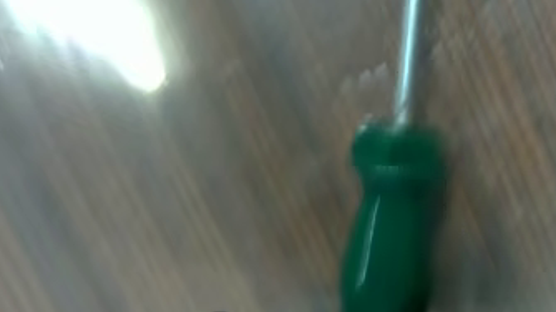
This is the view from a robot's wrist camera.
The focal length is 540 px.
I'd like the distance from the camera to the surface at x=145, y=153. Measure in centimetres. Tell me briefly.
Maybe 11.4 centimeters.

The surface at x=395, y=196 is how far from the camera? Measure in centimetres. Tell me briefly.
Looks like 9.4 centimeters.

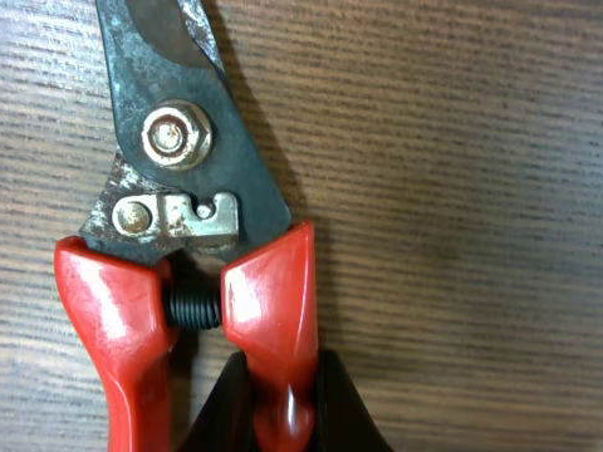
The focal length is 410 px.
I'd like the distance from the camera to the surface at x=583, y=344. Measure in centimetres. Tell me briefly.
Maybe 10.0 centimeters.

The surface at x=377, y=350 is how far from the camera? Measure in centimetres. Tell me briefly.
Looks like 9.8 centimeters.

